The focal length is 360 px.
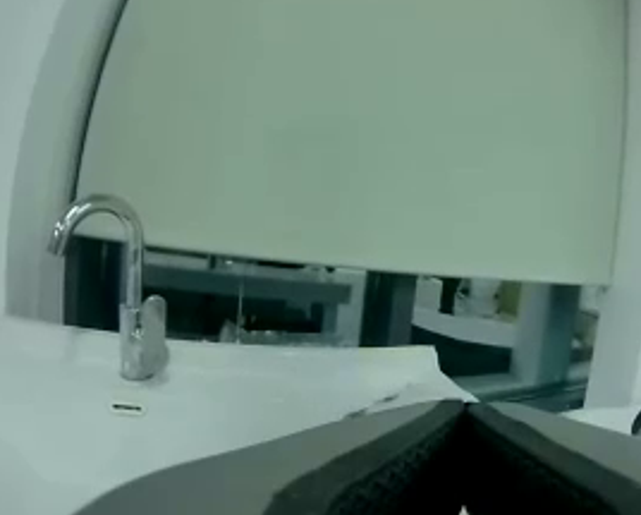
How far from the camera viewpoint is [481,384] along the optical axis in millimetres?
1309

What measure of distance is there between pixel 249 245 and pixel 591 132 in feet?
3.33

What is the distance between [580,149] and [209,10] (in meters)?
1.03

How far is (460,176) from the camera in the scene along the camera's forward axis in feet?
2.63

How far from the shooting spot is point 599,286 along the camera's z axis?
93.0 centimetres

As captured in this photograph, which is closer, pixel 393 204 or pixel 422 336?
pixel 393 204

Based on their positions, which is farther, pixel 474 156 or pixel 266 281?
pixel 266 281

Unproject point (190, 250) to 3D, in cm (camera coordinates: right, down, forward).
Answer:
(-25.9, -1.2, 74.8)

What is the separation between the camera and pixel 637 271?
32.25 inches

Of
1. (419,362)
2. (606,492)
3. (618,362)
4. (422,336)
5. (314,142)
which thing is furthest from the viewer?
(422,336)

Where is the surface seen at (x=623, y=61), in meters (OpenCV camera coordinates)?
(0.982, -0.690, 0.822)

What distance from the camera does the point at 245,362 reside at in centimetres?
59.9

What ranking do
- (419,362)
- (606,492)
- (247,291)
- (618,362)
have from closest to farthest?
(606,492), (419,362), (618,362), (247,291)

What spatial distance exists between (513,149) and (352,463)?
934 mm

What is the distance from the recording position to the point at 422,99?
761mm

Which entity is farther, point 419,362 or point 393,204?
point 393,204

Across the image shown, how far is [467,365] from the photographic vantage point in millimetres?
1451

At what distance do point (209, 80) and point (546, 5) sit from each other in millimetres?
938

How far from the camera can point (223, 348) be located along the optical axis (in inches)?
24.33

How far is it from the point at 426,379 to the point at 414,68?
2.206ft

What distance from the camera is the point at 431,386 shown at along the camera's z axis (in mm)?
578

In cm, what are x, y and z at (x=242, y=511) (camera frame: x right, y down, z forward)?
(-1.7, 4.7, 6.4)

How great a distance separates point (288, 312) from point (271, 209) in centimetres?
63.7
